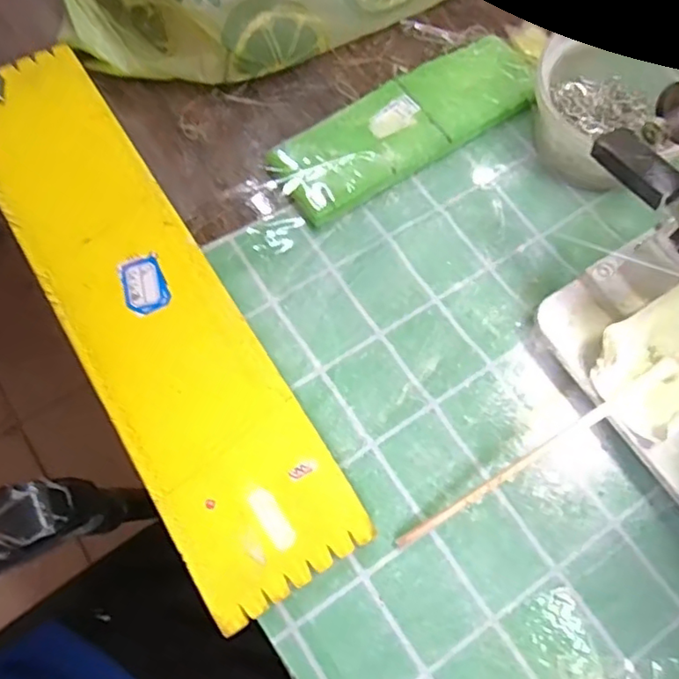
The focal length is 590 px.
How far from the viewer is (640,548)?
28.4 centimetres

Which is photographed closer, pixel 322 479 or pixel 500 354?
pixel 322 479

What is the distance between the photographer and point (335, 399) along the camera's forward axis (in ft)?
0.999

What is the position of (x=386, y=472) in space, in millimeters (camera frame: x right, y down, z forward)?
(23, 66, 292)

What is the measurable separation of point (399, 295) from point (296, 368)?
7.1 cm

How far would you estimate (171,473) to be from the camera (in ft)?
0.906

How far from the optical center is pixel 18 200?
33.0 centimetres

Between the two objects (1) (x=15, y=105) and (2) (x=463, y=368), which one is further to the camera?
(1) (x=15, y=105)

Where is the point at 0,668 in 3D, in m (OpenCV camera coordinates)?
(-0.217, 0.210, 0.377)

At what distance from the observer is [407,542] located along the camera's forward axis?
0.909 ft

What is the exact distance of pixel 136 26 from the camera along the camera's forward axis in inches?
14.59

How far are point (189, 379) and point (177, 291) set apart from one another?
4.9 centimetres

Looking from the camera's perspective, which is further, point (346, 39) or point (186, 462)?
point (346, 39)

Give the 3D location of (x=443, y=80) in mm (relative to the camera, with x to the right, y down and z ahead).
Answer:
(66, -163, 371)

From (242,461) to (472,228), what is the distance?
188mm

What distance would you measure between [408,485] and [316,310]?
10.4 cm

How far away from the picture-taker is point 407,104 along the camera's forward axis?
36.3 centimetres

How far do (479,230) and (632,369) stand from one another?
11.6 centimetres

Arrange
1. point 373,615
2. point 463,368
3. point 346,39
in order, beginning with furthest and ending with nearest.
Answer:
point 346,39 > point 463,368 > point 373,615

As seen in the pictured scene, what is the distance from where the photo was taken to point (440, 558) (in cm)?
27.8

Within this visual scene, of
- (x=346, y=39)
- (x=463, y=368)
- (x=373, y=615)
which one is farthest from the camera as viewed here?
(x=346, y=39)

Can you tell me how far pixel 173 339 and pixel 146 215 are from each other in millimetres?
75

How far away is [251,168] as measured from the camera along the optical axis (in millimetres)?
358
